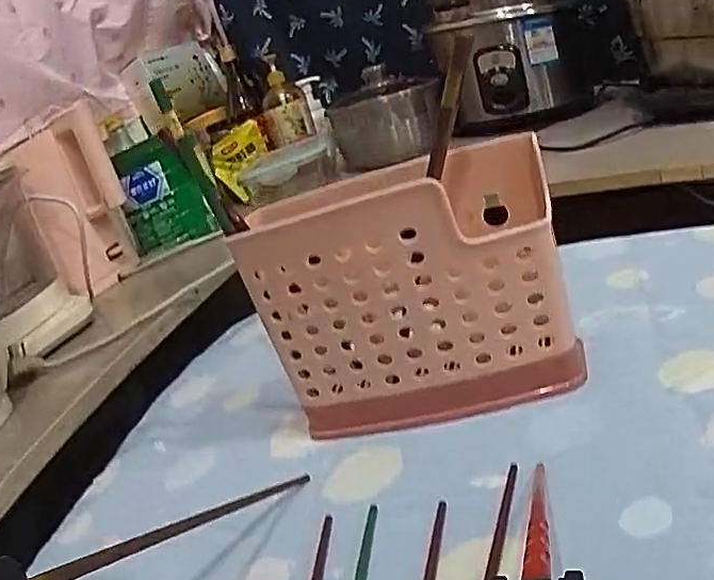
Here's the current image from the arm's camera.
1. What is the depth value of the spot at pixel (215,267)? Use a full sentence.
The spot at pixel (215,267) sits 705 mm from the camera.
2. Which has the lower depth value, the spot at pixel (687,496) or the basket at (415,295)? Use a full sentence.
Checking the spot at pixel (687,496) against the basket at (415,295), the one with less depth is the spot at pixel (687,496).
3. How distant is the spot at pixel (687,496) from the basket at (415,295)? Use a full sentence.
The real-world distance between the basket at (415,295) and the spot at pixel (687,496) is approximately 183 mm.
